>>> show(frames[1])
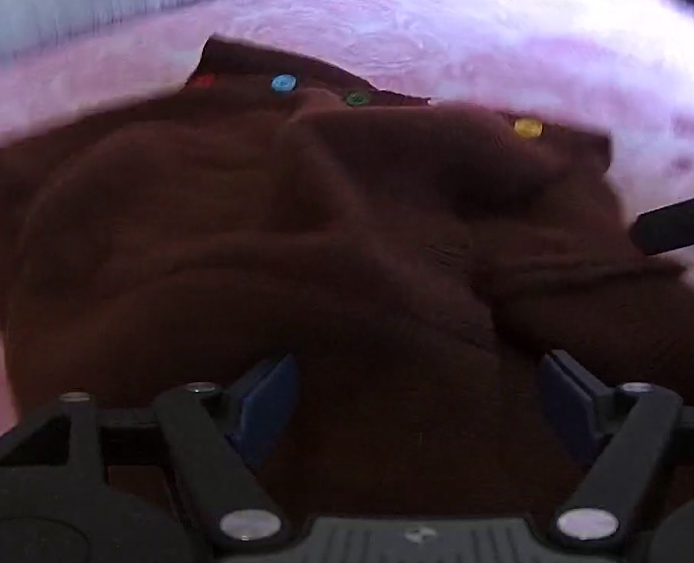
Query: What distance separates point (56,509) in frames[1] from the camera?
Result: Around 63 mm.
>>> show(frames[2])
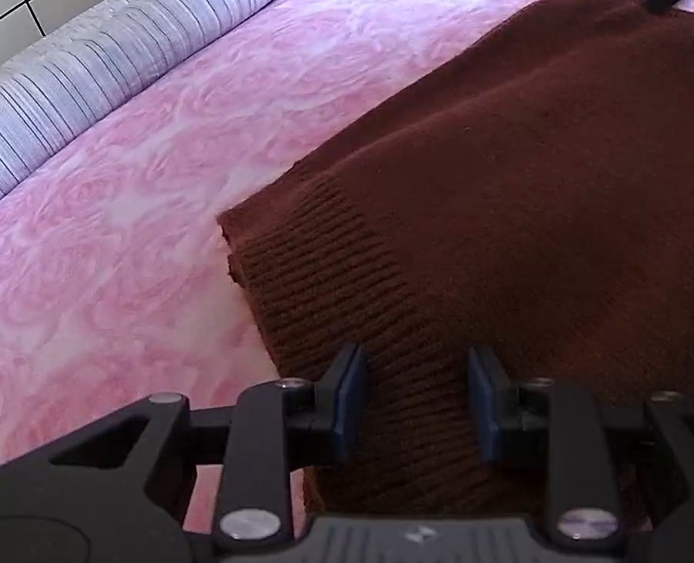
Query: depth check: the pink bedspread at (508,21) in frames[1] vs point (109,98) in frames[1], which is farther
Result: The pink bedspread at (508,21) in frames[1] is farther.
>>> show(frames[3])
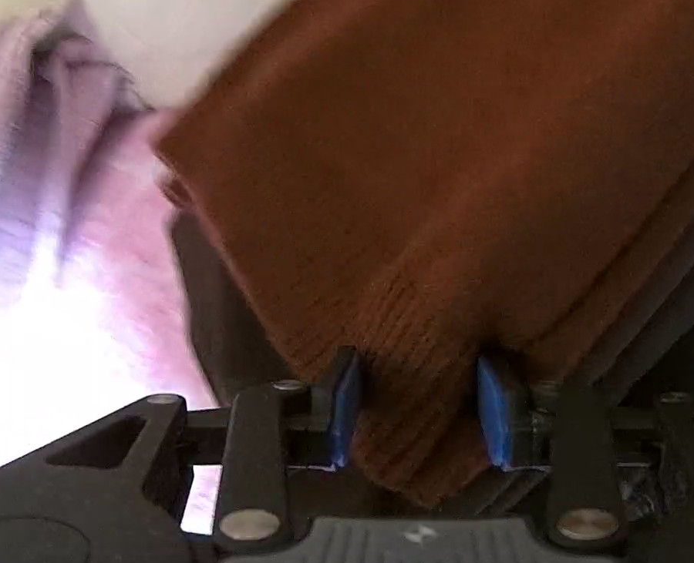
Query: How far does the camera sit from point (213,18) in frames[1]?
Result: Point (213,18) in frames[1] sits about 619 mm away.
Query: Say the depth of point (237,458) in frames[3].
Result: Looks like 82 mm.
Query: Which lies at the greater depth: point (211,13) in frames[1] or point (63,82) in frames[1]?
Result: I'd go with point (211,13) in frames[1].
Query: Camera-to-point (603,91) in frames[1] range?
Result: I'd estimate 423 mm.
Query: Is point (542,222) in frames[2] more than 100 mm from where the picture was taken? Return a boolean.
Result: True
